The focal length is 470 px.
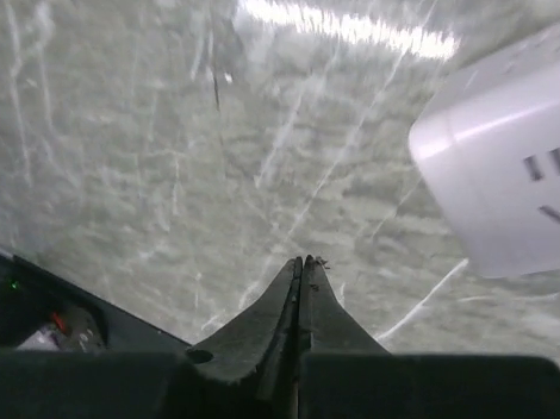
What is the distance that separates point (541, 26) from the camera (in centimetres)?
14.3

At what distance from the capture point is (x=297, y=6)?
0.184m

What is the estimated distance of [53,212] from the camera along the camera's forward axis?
398 mm

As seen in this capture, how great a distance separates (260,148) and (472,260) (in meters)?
0.128

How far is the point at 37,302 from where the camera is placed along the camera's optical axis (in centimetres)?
49.0

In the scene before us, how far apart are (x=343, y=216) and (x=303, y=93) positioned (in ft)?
0.212

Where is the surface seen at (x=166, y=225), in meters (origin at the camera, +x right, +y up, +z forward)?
(-0.076, -0.011, 0.321)

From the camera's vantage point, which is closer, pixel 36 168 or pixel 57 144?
pixel 57 144

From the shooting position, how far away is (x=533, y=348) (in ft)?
0.712

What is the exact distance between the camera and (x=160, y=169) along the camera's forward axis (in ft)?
0.950

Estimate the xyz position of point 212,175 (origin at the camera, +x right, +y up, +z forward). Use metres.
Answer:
(-0.037, 0.019, 0.268)

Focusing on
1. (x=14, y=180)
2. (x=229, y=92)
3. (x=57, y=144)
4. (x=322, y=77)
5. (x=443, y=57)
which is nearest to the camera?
(x=443, y=57)

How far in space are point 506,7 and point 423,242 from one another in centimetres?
10.8

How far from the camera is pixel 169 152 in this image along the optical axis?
27.6 cm

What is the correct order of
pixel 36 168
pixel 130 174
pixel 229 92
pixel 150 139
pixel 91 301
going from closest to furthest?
pixel 229 92 → pixel 150 139 → pixel 130 174 → pixel 36 168 → pixel 91 301

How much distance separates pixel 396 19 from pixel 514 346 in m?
0.166

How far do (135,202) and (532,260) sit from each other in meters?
0.261

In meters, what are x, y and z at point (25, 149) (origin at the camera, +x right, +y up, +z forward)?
(-0.187, 0.044, 0.361)

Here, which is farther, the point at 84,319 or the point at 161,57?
the point at 84,319

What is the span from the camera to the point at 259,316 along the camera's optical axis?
9.8cm

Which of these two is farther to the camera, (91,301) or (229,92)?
(91,301)

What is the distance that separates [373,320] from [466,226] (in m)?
0.147

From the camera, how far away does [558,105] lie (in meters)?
0.101
